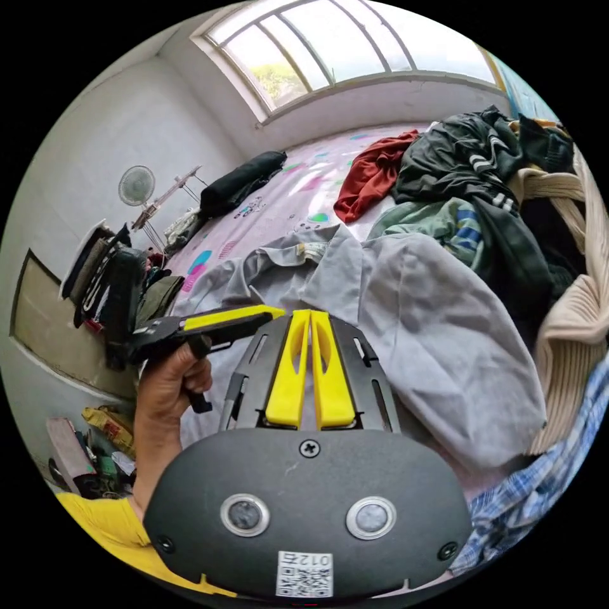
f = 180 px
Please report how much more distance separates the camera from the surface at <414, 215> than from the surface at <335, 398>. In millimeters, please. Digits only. 178
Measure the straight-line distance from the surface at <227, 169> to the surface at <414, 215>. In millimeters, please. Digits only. 2244
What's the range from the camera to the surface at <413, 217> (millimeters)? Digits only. 244
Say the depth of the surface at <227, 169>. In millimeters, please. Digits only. 1565
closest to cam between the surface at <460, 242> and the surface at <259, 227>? surface at <460, 242>
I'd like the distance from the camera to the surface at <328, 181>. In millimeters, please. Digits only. 498
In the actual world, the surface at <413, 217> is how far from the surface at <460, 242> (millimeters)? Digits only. 102
